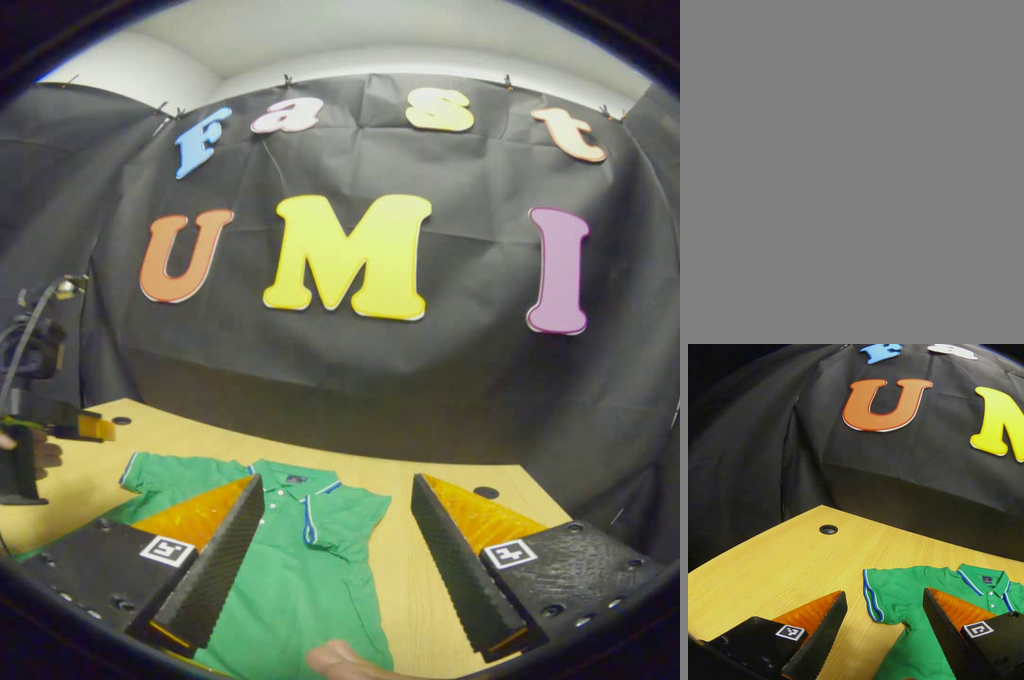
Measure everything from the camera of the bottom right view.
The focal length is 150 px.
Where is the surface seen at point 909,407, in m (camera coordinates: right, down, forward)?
(0.146, -0.398, 0.358)

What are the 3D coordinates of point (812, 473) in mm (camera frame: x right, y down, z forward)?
(-188, -176, 591)

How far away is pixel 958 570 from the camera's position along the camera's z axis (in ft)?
0.914

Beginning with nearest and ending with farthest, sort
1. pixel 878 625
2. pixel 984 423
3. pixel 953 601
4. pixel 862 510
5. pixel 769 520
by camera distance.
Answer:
pixel 953 601 → pixel 878 625 → pixel 984 423 → pixel 862 510 → pixel 769 520

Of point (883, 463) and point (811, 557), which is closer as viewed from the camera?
point (811, 557)

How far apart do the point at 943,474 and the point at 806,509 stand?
0.579 m

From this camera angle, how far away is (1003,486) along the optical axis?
0.266 meters

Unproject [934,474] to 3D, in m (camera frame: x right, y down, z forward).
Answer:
(0.225, -0.129, 0.382)

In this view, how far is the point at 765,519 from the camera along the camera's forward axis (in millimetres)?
634

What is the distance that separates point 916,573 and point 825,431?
61.0 cm

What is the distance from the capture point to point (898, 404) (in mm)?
368

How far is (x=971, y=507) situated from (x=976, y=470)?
5.08 inches

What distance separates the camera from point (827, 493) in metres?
0.600

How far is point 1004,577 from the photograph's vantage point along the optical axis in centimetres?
20.2

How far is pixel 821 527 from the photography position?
46.4 centimetres

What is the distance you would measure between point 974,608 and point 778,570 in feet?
1.150

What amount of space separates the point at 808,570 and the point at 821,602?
0.752ft

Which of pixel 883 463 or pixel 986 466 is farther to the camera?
pixel 883 463

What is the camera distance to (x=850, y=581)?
0.280 m

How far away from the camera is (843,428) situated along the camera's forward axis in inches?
18.60

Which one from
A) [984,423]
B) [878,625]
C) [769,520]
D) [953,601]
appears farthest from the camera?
[769,520]

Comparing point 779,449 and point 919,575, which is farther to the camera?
point 779,449

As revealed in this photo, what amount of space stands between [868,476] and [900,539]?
257mm
